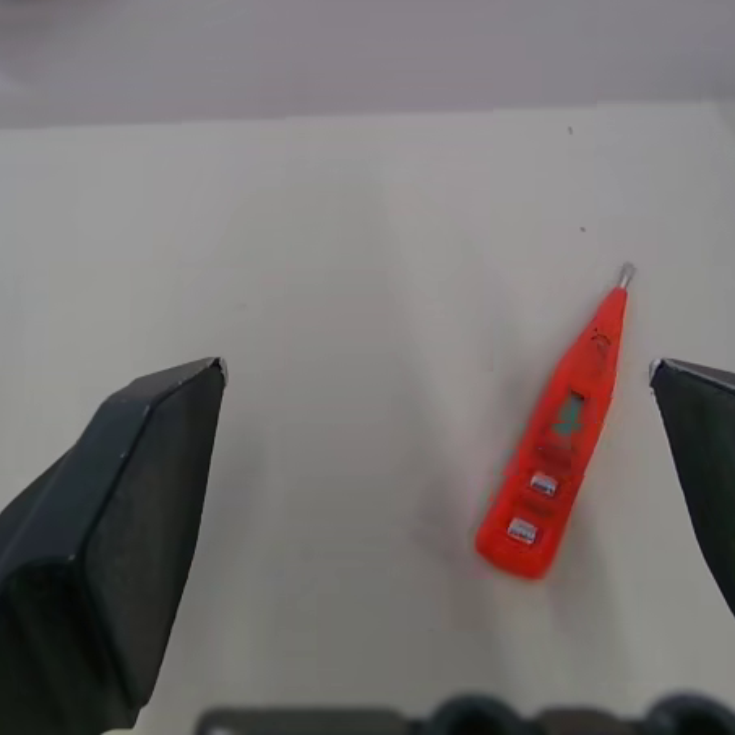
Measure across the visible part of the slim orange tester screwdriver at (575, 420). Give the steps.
True size ≈ 1.8 cm
Edge pixels: (537, 403), (600, 431)
Size in pixels = √((600 − 537)² + (431 − 403)²) = 69 px
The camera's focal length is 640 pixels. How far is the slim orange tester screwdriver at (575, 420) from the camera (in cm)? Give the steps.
Depth = focal length × true size / size in pixels = 640 × 1.8 / 69 = 16.7 cm
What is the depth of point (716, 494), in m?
0.084
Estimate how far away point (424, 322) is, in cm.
19.7
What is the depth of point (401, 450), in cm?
16.7
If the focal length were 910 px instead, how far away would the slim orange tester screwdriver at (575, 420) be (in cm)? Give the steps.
Depth = focal length × true size / size in pixels = 910 × 1.8 / 69 = 23.7 cm
